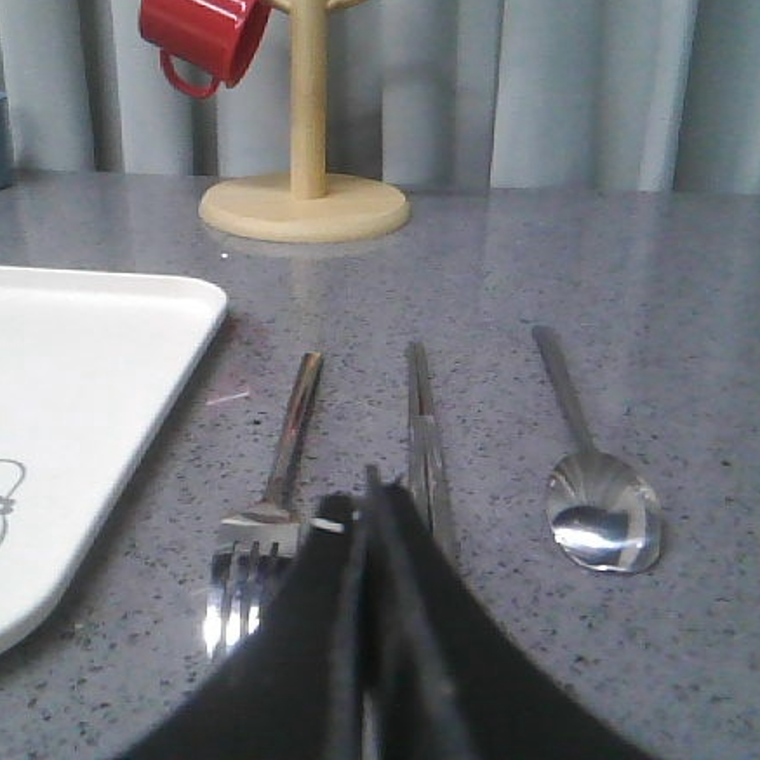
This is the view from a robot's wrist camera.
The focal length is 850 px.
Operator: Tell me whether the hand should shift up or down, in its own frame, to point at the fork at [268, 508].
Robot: down
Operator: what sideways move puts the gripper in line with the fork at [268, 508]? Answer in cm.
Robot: left: 3 cm
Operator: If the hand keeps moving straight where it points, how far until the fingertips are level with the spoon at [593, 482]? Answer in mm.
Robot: approx. 164 mm
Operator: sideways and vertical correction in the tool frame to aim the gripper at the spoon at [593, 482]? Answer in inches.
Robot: right: 3 in; down: 3 in
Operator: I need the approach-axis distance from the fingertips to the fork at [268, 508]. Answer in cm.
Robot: approx. 14 cm
